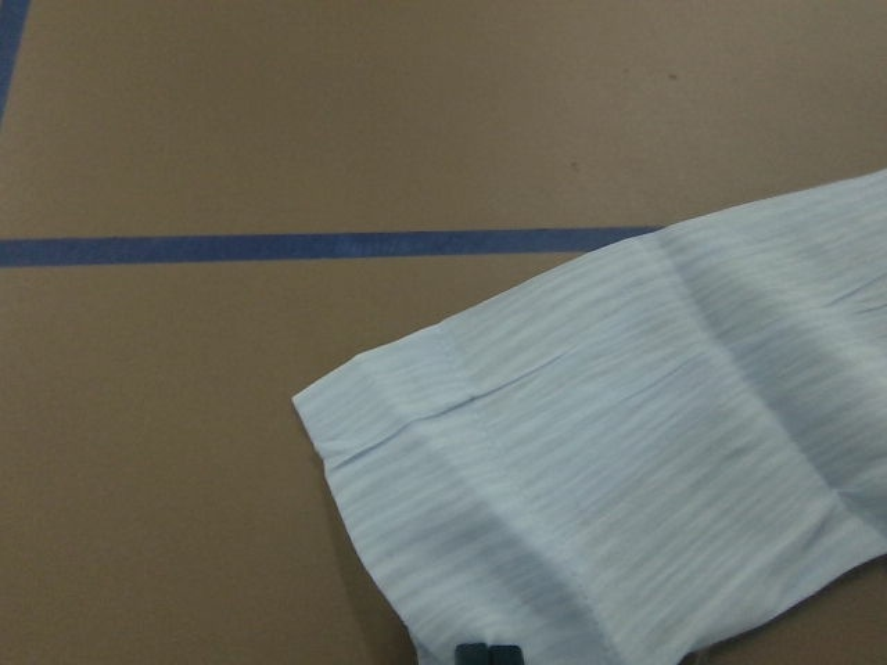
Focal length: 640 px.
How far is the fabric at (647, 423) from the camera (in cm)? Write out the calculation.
Physical size ≈ 12.2 cm
Edges: (578, 258), (735, 632)
Size in pixels = √((735 - 578)² + (632 - 258)²) = 406 px
Depth = focal length × physical size / size in pixels = 640 × 12.2 / 406 = 19.2 cm
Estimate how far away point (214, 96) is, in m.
0.23
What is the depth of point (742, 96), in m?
0.27
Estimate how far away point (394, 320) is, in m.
0.21
